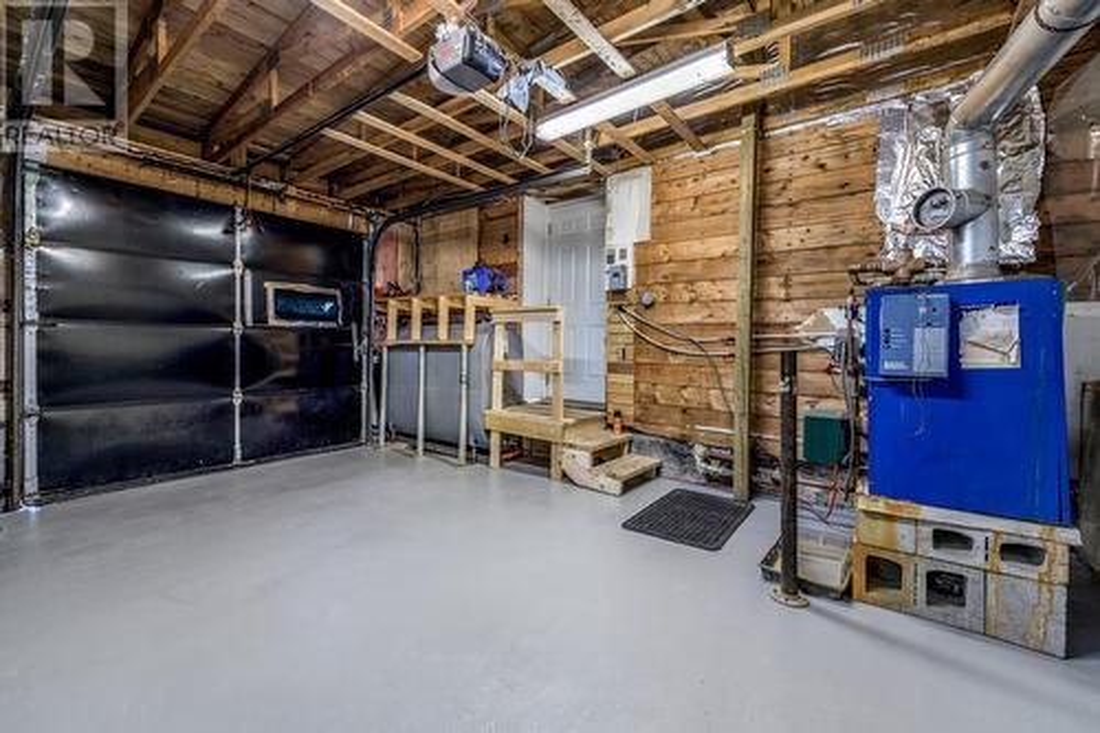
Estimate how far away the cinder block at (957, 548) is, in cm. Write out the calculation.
Edge pixels: (915, 537), (987, 549)
True size ≈ 30.7 cm
Size in the image = √((987 - 915)² + (549 - 537)²) = 73 px
Focal length ≈ 470 px
Distance = focal length · true size / size in the image = 470 · 30.7 / 73 = 197.7 cm
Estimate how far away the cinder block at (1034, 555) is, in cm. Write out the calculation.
Edge pixels: (989, 551), (1069, 566)
True size ≈ 31.9 cm
Size in the image = √((1069 - 989)² + (566 - 551)²) = 81 px
Distance = focal length · true size / size in the image = 470 · 31.9 / 81 = 185.1 cm
